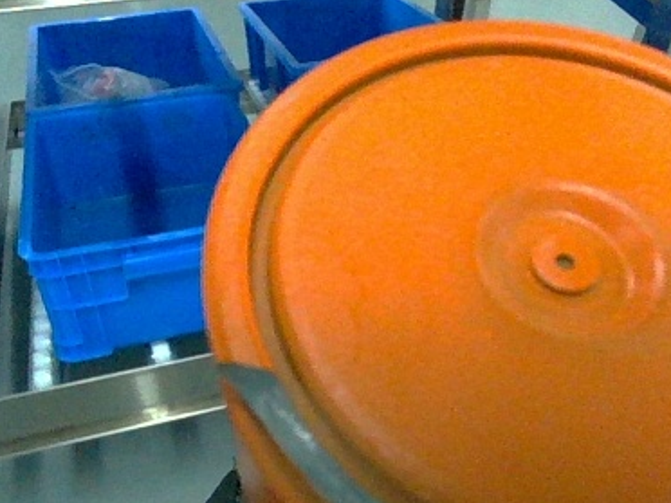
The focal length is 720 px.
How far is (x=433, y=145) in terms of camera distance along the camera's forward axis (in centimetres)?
6.5

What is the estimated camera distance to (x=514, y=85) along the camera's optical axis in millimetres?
68

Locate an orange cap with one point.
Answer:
[547,341]

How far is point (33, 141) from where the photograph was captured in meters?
1.05

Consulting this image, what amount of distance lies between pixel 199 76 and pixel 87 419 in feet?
3.14

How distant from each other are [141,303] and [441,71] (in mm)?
846

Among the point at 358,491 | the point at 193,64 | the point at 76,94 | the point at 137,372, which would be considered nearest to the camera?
the point at 358,491

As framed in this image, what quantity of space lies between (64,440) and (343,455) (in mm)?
905

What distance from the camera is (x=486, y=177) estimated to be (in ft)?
0.22

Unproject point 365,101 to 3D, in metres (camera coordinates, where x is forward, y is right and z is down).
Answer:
(0.066, 0.003, -0.013)

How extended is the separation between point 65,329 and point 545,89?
86.7cm

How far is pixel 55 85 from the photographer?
137.2 centimetres

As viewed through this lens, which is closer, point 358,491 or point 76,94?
point 358,491

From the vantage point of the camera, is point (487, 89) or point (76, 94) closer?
point (487, 89)

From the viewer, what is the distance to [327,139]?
65mm

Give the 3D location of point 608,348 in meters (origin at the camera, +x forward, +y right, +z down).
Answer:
(0.068, 0.026, 0.009)

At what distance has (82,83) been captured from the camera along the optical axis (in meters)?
1.35

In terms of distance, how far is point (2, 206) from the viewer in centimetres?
119.5
